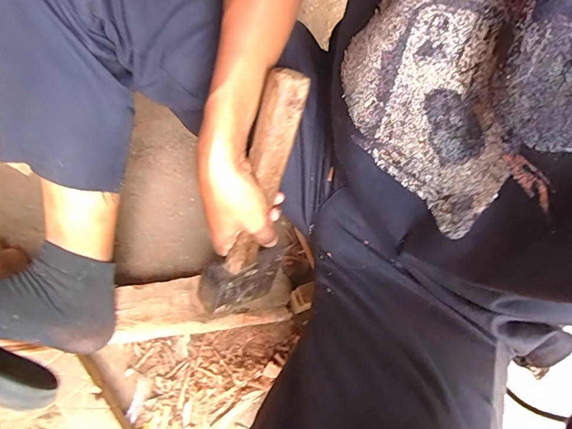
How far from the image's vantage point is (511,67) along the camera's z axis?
0.641 feet

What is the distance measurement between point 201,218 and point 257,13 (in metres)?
0.380

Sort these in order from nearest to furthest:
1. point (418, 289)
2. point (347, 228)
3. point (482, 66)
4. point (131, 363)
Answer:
1. point (482, 66)
2. point (418, 289)
3. point (347, 228)
4. point (131, 363)

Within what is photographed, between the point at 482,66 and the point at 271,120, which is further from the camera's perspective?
the point at 271,120

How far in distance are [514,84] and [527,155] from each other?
41 millimetres

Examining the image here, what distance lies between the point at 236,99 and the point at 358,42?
0.111 meters

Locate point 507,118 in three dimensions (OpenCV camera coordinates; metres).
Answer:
(0.112, -0.049, 0.210)

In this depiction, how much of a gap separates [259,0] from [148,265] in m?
0.424

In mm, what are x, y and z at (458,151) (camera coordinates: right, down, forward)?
(110, -40, 263)

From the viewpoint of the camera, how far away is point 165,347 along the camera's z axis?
557mm

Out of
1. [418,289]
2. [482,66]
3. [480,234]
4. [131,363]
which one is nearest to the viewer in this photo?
[482,66]

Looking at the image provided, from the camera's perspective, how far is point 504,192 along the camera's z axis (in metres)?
0.243

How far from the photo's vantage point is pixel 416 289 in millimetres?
331

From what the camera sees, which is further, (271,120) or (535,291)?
(271,120)

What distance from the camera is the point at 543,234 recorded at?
0.728 feet

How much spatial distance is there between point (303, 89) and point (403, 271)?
17.3 cm

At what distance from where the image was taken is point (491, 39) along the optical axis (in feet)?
0.694

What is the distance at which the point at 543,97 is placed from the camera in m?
0.188

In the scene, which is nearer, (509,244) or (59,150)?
(509,244)

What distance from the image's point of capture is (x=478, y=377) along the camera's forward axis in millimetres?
285

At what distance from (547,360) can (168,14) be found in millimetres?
413

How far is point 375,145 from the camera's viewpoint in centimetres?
29.8

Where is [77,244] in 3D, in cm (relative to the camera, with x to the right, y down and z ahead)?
(-22.3, 3.2, 41.7)
